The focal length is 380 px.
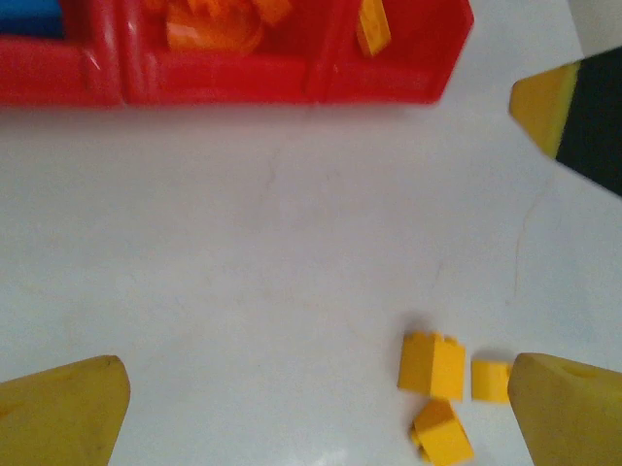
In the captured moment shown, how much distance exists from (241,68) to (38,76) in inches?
3.77

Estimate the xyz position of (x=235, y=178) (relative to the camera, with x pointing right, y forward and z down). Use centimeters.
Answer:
(-4.8, 24.4, -3.5)

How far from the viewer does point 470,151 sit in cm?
37.7

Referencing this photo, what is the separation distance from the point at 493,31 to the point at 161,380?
1.627 feet

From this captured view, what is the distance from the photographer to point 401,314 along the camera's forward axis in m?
0.291

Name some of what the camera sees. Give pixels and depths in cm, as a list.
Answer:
- loose yellow bricks (431,364): 25.8 cm

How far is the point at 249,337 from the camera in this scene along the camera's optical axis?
0.228 metres

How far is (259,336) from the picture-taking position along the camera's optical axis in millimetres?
232

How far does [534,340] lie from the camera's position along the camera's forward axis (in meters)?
0.369

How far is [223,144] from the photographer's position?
24.4 centimetres

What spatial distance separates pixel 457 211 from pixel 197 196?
0.234 metres

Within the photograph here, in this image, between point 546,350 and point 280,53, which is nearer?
point 280,53

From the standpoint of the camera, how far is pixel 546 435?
0.081m

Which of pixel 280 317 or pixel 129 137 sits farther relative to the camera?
pixel 280 317

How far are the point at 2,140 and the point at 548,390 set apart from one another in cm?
24.0

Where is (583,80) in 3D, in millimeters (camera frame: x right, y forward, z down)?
(93, 129, -52)

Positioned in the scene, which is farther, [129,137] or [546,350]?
[546,350]

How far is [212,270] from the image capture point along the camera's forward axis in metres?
0.225
